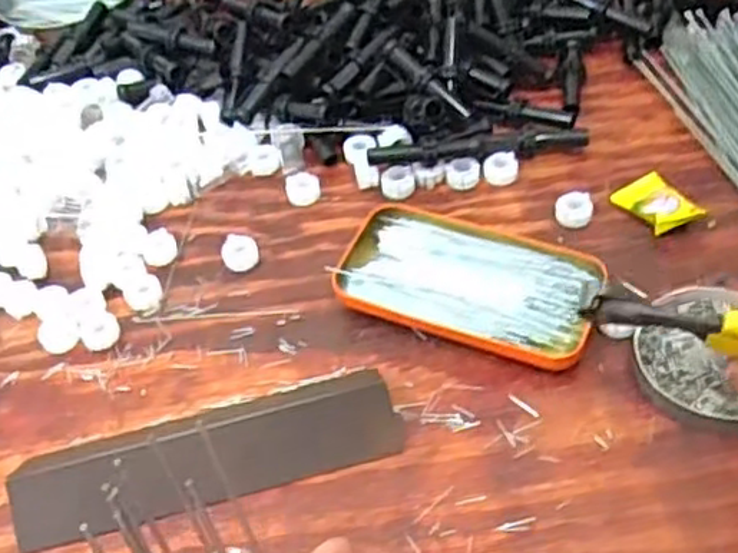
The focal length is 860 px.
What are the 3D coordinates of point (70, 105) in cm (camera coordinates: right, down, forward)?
(-22.2, -12.8, 64.1)

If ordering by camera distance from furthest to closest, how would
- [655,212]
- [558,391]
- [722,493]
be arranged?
[655,212]
[558,391]
[722,493]

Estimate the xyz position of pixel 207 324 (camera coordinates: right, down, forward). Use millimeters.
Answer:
(-96, 28, 509)

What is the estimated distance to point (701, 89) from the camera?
1.930ft

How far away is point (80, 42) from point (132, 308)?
278 mm

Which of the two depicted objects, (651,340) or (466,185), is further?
(466,185)

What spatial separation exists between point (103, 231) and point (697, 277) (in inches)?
14.34

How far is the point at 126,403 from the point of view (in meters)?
0.48

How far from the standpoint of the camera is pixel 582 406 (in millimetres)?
450

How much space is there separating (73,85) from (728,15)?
485 mm

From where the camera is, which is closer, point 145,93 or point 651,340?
point 651,340

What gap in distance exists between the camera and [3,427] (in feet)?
1.57

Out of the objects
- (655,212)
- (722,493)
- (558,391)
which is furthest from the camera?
(655,212)

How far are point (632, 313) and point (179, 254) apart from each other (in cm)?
28.8

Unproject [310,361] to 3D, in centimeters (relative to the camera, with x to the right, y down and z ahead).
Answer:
(-3.3, 4.8, 48.4)

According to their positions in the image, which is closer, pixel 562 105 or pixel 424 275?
pixel 424 275

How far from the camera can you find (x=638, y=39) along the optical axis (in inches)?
24.61

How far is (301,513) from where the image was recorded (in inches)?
16.72

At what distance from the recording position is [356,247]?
1.688 feet

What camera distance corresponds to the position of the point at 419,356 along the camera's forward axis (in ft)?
1.57

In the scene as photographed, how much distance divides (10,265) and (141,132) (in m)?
0.13

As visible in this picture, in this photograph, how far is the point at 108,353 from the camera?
50.1 cm

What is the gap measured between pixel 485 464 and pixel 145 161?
0.32 m
